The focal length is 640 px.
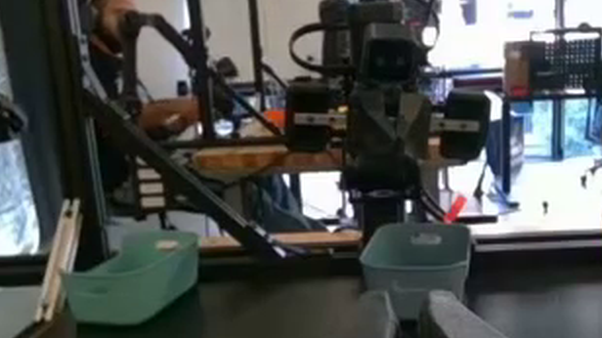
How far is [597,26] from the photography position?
347.6 centimetres

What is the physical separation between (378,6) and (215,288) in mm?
359

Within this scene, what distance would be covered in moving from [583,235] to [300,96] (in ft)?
1.378

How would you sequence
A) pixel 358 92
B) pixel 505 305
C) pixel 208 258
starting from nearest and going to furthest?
pixel 358 92 → pixel 505 305 → pixel 208 258

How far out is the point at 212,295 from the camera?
719 millimetres

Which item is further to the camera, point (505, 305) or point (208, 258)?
point (208, 258)

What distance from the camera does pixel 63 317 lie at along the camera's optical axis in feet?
2.265

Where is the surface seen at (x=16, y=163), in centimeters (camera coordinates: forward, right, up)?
(167.7, -70.8, 1.1)

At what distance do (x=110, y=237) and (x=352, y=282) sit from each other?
1.004ft

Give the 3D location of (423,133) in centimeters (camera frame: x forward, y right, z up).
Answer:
(56.1, 10.8, 3.1)

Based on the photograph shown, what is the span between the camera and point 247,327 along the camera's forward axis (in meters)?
0.620

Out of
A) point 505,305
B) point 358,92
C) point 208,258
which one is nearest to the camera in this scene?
point 358,92

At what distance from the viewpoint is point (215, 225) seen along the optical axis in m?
0.808

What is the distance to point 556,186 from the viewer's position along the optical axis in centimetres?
348.1

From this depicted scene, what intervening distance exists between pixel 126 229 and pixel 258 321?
276 mm

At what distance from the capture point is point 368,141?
0.556 metres

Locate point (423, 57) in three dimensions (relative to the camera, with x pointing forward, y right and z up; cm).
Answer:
(57.9, 11.1, 10.0)

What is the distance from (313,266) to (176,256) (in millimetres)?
166

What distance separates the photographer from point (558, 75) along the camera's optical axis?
349.8 centimetres

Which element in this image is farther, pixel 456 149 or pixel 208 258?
pixel 208 258

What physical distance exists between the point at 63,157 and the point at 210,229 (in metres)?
0.206

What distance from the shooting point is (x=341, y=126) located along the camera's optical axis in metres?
0.591
